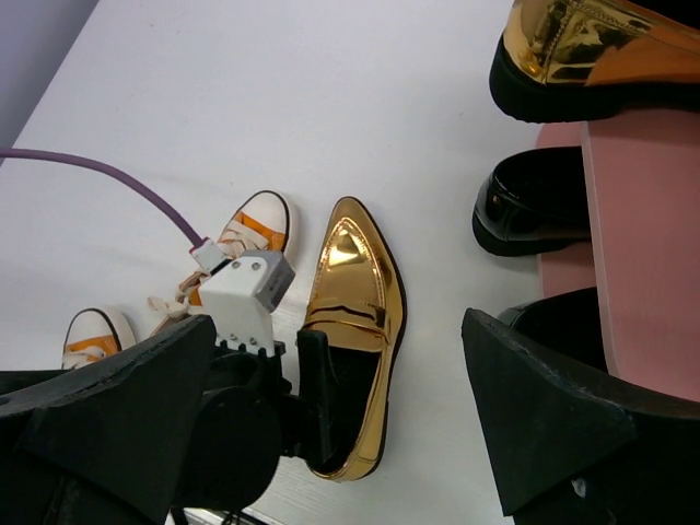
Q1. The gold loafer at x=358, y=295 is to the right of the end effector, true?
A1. Yes.

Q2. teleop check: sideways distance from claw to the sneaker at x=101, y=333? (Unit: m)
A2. 0.279 m to the left.

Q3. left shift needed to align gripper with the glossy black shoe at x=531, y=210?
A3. No.

